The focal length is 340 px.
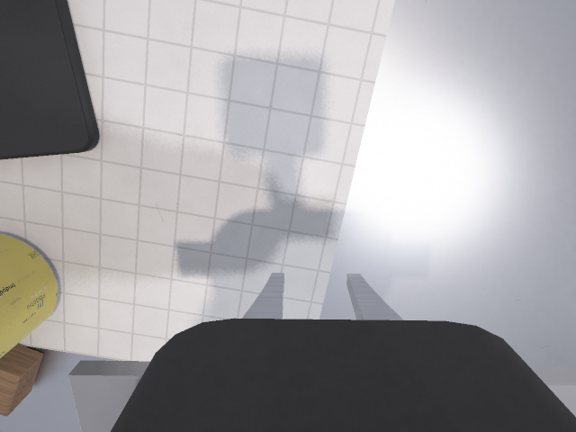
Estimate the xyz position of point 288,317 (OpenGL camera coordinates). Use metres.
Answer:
(0.000, -0.065, -0.214)

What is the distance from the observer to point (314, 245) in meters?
0.200

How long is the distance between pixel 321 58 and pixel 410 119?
2.23 inches

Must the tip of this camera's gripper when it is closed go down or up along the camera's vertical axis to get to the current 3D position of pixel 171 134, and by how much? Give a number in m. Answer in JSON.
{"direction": "up", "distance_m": 0.072}

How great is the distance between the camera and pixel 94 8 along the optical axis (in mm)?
165

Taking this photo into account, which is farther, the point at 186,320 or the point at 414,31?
the point at 186,320

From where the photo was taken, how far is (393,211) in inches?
7.65

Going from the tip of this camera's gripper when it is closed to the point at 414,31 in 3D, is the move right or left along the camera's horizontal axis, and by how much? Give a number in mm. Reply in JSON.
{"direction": "right", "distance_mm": 51}

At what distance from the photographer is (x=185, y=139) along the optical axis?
0.599ft

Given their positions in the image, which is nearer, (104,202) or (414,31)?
(414,31)

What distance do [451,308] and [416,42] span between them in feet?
0.514

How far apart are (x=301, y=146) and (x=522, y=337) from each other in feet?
0.619

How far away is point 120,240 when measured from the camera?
200 millimetres

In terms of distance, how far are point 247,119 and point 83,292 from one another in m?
0.149

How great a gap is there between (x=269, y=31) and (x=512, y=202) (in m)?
0.163

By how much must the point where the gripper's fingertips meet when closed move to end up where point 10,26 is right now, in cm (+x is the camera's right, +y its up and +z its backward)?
(-14.5, 11.8, -1.2)

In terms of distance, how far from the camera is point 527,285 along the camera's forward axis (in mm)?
207

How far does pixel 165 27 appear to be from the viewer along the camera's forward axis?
167mm

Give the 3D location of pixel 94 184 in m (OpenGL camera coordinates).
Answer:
(-0.110, 0.018, -0.191)

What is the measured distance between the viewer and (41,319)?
0.650 feet

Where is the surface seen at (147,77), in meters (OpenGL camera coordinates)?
(-0.073, 0.072, -0.174)

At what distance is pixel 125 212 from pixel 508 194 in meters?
0.220

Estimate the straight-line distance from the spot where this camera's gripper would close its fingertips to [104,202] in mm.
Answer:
131

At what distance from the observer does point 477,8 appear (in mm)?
164
